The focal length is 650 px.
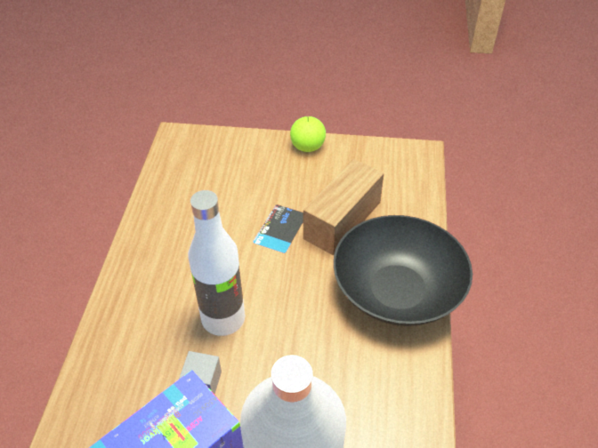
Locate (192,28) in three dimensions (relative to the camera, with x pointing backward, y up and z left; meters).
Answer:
(-2.816, 0.855, 0.463)

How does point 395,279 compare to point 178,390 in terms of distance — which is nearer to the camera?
point 178,390

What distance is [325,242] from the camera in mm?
945

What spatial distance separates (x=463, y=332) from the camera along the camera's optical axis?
178.8 centimetres

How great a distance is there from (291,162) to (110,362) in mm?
445

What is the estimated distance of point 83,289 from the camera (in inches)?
74.18

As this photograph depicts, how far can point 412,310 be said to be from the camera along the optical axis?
2.906ft

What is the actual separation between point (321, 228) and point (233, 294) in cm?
18.3

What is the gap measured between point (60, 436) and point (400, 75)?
6.889 ft

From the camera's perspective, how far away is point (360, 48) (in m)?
2.69

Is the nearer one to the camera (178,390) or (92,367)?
(178,390)

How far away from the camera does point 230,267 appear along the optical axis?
77.1 centimetres

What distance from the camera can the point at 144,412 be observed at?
70.9 cm

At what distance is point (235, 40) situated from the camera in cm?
274.7

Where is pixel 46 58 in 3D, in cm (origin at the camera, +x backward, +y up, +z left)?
(-267.7, 69.5, 105.6)

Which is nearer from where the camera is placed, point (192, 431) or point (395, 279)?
point (192, 431)

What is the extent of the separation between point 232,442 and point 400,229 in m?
0.39
